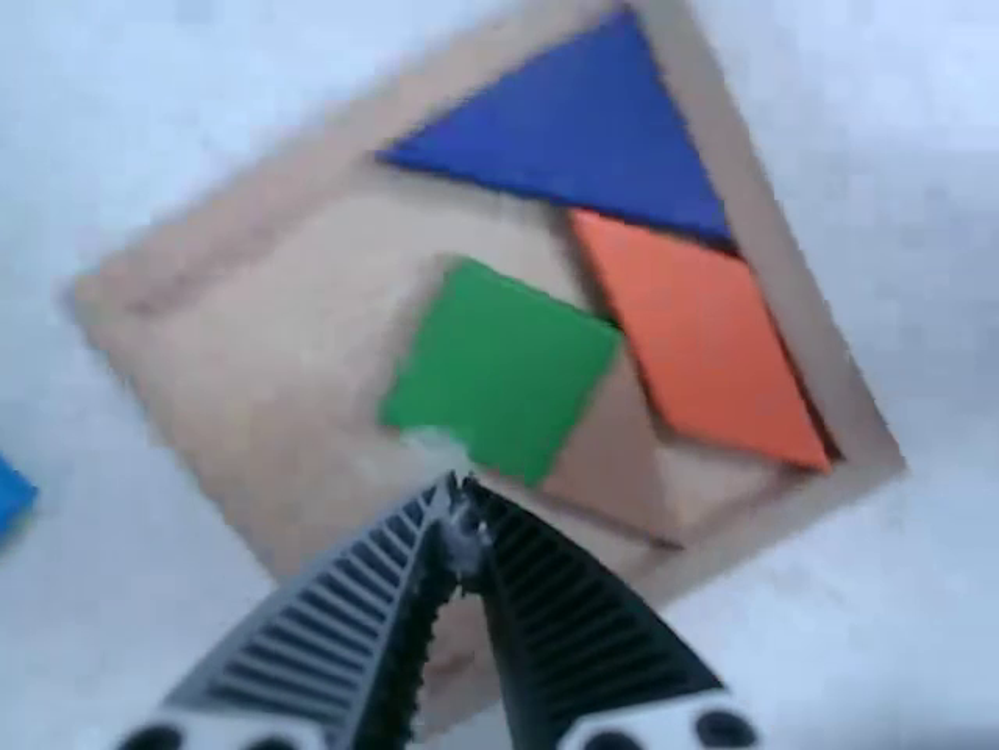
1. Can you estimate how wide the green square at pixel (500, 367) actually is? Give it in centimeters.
3.6
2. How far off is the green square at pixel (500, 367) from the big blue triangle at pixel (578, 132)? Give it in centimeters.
4.5
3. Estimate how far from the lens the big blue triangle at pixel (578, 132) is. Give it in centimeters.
12.2
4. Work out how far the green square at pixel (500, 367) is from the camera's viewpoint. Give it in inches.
5.3
